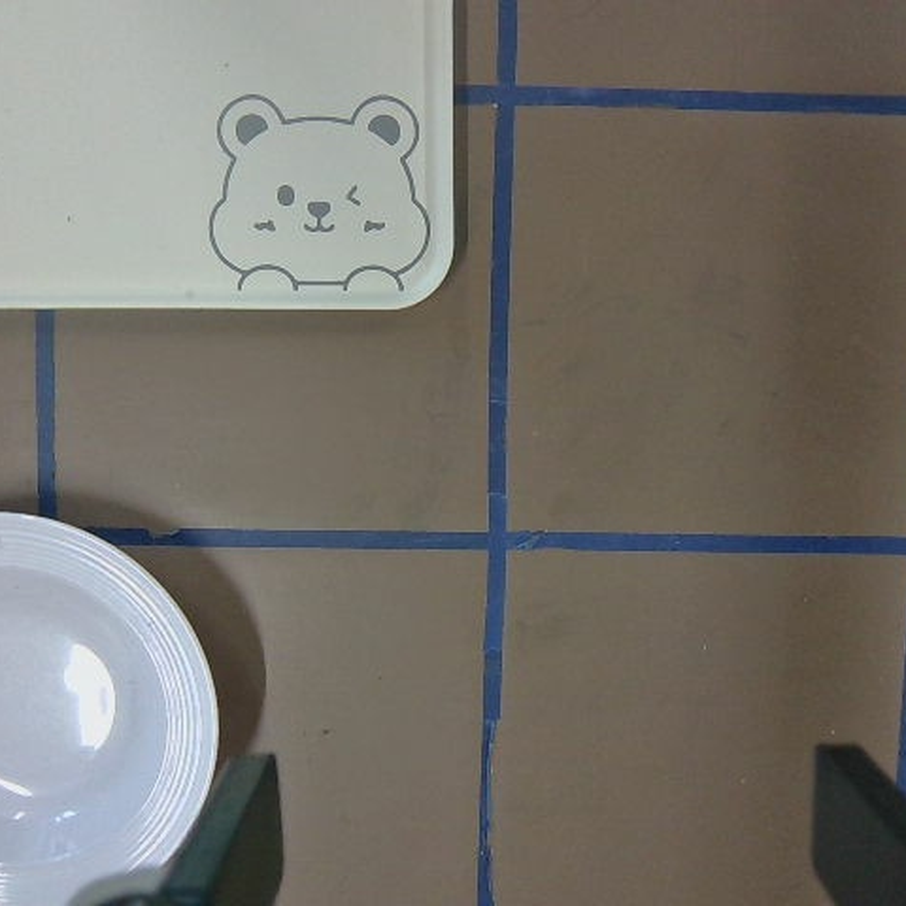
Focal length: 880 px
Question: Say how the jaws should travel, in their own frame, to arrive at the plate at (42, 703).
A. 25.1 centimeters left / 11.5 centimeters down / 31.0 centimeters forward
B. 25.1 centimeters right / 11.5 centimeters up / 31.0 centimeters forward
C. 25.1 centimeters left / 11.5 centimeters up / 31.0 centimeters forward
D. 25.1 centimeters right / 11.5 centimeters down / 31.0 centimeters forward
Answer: A

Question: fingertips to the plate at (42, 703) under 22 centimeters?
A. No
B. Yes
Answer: A

